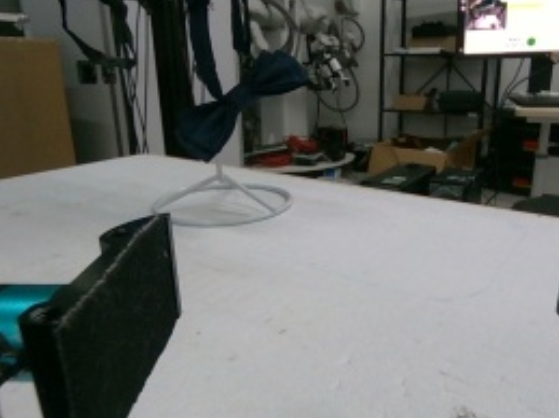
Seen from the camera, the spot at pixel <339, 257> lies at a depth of 14 inches.
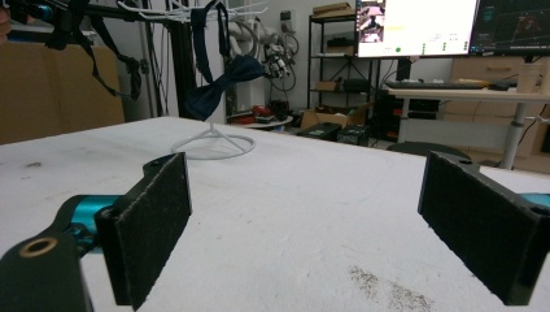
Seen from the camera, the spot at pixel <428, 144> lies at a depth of 49 inches.
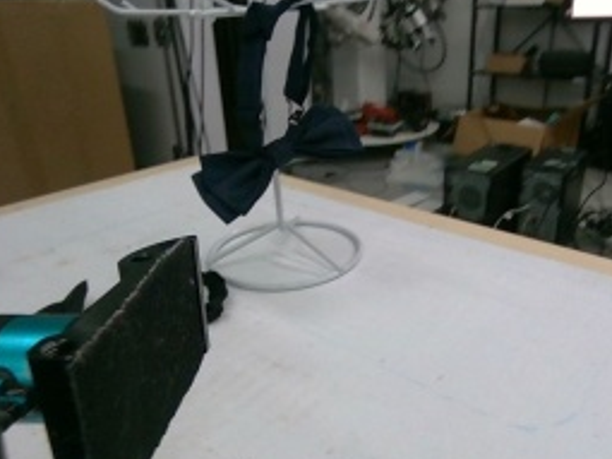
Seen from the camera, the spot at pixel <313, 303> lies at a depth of 16 inches.
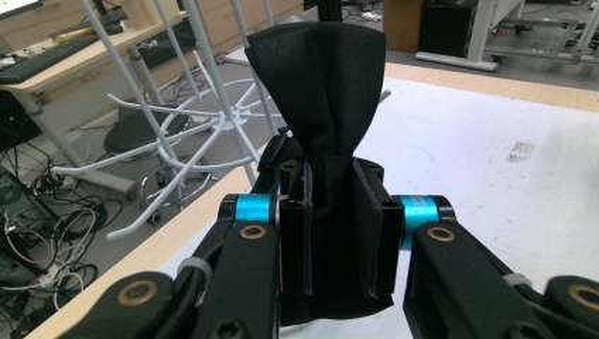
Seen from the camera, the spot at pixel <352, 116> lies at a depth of 3 inches.
